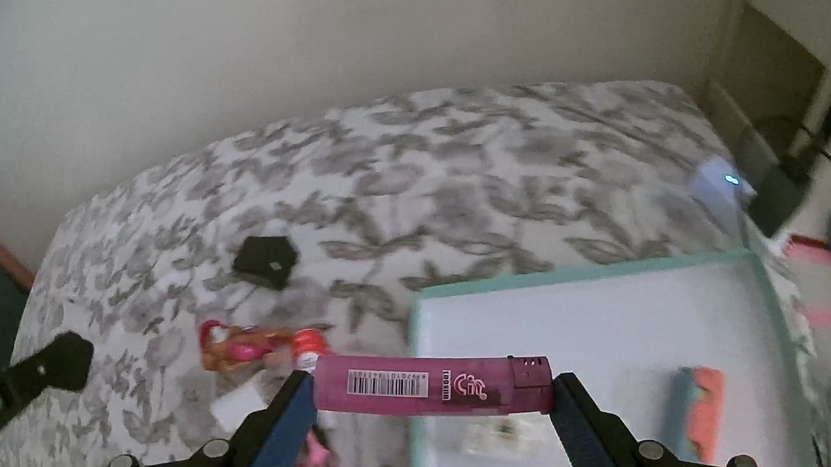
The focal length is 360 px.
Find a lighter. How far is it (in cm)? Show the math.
Location: (432, 387)
Edge pixels: (432, 359), (432, 415)
Size in pixels = 415 - 359 = 56 px
True size: about 1.9 cm
Distance = focal length * true size / size in pixels = 360 * 1.9 / 56 = 12.2 cm
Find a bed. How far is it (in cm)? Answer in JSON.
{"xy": [482, 145], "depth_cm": 35.6}
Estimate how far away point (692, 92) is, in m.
0.409
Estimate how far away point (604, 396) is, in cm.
21.8
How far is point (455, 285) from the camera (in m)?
0.249
